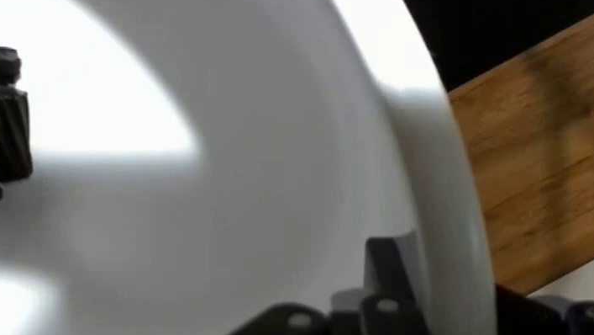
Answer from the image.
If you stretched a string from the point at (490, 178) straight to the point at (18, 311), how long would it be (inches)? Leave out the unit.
67.2
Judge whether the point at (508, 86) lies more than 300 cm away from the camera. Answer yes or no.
no
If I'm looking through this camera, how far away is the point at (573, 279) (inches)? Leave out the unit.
76.4
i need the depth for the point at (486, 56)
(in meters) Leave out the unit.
0.639
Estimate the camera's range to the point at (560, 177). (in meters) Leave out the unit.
1.842
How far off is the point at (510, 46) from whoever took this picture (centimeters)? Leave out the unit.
64.1
